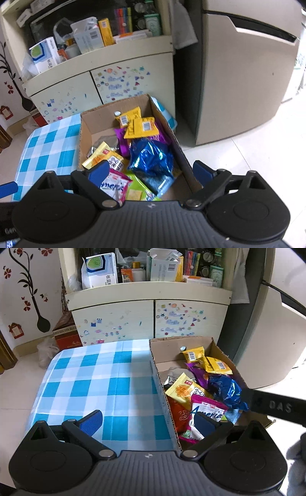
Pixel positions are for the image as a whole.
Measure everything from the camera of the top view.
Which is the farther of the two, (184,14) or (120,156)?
(184,14)

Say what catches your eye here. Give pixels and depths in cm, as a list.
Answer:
- box (84, 133): 33.1 cm
- blue foil bag (151, 160): 23.9 cm
- large beige appliance (239, 76): 39.3 cm

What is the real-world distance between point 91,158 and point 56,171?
164 millimetres

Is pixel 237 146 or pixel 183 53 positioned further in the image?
pixel 237 146

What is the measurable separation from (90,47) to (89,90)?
14.6 centimetres

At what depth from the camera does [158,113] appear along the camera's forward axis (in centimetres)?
35.0

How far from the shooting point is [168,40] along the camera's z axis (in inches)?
14.58

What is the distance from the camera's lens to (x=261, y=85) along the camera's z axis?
44.3 cm

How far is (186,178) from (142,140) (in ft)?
0.37

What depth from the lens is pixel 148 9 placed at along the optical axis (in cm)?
32.9

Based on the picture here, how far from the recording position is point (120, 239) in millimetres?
36

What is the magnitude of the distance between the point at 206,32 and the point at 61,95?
1.603 feet

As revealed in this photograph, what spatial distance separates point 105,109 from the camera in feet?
1.16

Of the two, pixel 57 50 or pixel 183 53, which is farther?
pixel 183 53

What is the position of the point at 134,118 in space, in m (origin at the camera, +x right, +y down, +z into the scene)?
(-0.044, -0.029, 0.354)

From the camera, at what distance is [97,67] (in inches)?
15.24

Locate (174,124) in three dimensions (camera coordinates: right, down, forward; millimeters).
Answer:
(95, -24, 618)

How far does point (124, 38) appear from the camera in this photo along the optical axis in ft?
1.16
